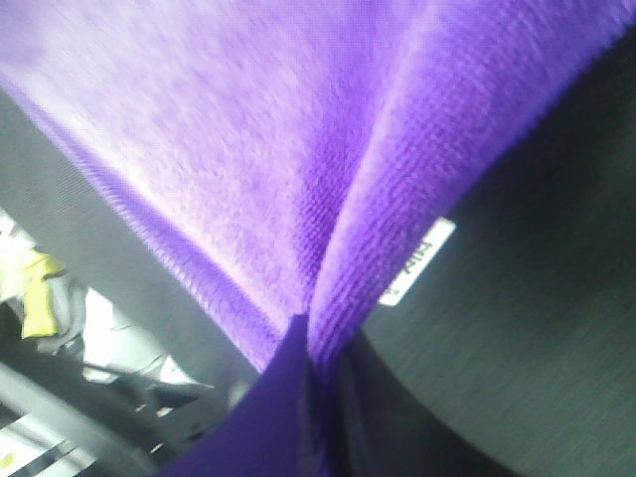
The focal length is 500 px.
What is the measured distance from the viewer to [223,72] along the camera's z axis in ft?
0.645

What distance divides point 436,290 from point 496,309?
0.78 inches

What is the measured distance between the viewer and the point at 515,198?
143 millimetres

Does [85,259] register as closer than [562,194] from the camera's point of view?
No

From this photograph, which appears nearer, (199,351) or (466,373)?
(466,373)

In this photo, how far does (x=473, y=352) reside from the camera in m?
0.168

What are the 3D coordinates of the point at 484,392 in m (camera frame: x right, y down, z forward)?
(0.057, 0.058, 0.171)

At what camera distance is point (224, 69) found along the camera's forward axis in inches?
7.73

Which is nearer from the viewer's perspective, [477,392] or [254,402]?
[254,402]

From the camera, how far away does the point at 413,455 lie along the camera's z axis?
0.064m

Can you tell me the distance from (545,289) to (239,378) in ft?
0.554

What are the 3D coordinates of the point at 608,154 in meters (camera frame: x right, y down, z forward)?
(0.073, -0.017, 0.126)

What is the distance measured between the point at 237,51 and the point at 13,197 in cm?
25.4

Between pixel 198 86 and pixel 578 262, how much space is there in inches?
6.00

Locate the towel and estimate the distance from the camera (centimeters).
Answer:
(259,130), 18.7 centimeters

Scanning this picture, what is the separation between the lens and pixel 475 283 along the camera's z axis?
0.159 meters

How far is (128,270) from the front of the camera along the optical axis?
0.294 m

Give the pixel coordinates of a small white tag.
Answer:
[417, 260]

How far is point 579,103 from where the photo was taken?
12.7 centimetres
